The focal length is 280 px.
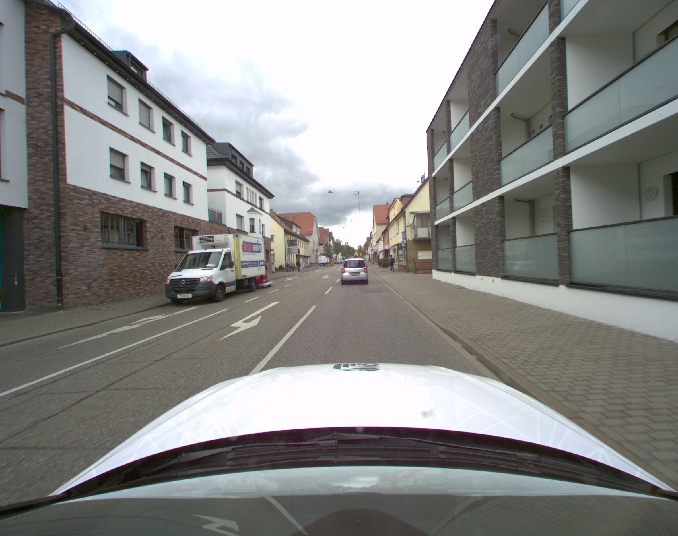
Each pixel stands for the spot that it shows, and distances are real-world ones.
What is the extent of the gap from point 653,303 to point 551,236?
272cm

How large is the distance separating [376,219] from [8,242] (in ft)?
207

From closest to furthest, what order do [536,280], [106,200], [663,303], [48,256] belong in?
1. [663,303]
2. [536,280]
3. [48,256]
4. [106,200]

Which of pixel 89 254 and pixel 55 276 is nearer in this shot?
pixel 55 276

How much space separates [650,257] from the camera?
4.32 meters

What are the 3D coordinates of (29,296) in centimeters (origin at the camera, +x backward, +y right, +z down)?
(-1024, -1070, 98)

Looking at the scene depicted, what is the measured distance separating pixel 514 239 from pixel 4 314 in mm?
16867

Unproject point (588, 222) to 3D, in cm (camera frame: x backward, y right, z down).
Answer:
(-600, 568, -101)

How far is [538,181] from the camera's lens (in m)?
7.24

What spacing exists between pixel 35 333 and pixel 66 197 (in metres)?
5.12

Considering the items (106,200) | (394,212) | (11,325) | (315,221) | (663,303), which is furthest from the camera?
(315,221)

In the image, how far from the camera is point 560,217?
6114 mm

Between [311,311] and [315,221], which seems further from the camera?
[315,221]

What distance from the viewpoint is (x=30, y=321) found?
354 inches

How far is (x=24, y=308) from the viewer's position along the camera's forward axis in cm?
1015

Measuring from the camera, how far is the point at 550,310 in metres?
6.44

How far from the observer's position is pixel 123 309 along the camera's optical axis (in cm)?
1104

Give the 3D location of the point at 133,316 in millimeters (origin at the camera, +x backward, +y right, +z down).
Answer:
(-9924, -6962, 1613)

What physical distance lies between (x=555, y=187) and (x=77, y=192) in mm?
15031

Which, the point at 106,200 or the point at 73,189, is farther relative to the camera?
the point at 106,200

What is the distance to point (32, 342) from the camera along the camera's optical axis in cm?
694

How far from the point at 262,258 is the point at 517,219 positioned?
12.8 metres

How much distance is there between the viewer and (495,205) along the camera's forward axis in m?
8.99
